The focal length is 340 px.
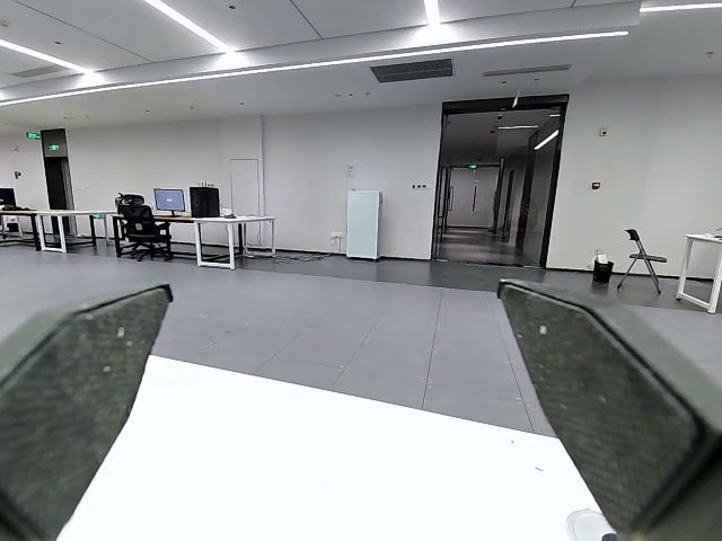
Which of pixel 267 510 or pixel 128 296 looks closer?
pixel 128 296

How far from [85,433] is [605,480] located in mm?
99

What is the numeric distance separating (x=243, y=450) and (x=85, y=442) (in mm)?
373

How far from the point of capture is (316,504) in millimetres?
326

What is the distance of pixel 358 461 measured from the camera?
377mm

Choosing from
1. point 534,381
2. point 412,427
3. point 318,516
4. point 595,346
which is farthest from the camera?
point 412,427

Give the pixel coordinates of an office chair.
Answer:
(141,224)

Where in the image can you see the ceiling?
(337,28)

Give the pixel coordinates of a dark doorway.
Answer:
(496, 186)

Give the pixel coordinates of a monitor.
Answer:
(170,200)

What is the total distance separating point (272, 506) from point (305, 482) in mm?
38

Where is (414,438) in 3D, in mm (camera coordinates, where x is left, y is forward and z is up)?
(-71, 413, -189)

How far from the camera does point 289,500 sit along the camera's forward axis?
0.330 m

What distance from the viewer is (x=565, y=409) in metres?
0.073

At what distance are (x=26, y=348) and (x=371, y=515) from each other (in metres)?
0.338

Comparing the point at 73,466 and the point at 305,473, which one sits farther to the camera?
the point at 305,473

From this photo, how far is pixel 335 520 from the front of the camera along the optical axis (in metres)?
0.310

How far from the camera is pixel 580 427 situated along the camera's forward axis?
2.71 inches

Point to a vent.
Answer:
(413,71)

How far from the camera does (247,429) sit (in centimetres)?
42.7

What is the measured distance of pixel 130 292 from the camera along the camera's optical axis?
8.8 centimetres

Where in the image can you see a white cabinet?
(363, 224)

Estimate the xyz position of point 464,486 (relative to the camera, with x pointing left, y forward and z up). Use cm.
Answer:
(-11.1, 35.0, -20.8)
